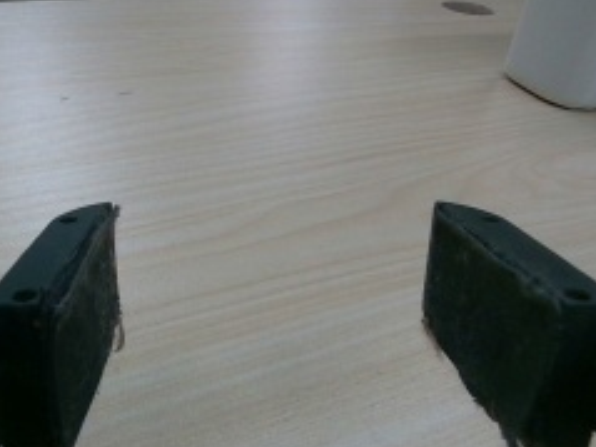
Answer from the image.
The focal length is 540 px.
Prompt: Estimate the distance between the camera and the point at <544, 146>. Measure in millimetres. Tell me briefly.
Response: Looks like 310 mm.

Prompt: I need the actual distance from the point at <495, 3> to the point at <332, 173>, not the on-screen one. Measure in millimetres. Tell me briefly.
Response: Roughly 434 mm.

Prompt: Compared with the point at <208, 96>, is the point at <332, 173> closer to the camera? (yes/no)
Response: yes

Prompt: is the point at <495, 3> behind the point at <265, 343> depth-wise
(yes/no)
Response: yes

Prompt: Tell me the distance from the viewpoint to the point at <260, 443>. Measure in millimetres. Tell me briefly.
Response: About 143 mm.

